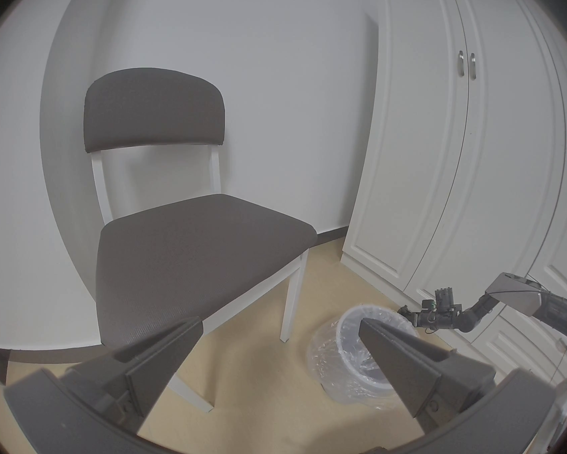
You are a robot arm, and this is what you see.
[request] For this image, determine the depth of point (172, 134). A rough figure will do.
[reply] The depth at point (172, 134) is 14 inches.
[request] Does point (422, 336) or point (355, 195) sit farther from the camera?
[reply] Of point (422, 336) and point (355, 195), the more distant from the viewpoint is point (355, 195).
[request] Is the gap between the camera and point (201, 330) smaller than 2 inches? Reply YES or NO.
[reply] NO.
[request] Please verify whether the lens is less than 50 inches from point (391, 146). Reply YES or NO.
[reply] YES.
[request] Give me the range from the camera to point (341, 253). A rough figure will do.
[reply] From where the picture was taken, point (341, 253) is about 44 inches away.
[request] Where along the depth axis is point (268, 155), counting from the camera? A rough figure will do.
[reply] The range from the camera to point (268, 155) is 28 inches.
